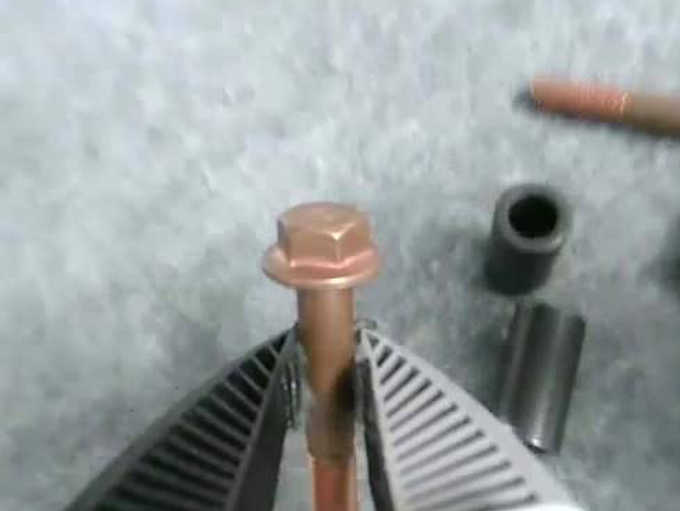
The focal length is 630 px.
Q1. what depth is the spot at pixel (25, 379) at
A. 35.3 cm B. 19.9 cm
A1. B

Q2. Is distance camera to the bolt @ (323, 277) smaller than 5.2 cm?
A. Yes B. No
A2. B

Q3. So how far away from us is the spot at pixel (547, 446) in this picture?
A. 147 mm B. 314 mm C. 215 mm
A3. A

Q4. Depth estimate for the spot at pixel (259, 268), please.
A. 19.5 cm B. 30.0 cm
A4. A

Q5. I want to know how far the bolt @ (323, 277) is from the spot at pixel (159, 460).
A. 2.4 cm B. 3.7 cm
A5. B

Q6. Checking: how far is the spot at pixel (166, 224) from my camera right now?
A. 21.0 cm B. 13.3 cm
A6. A

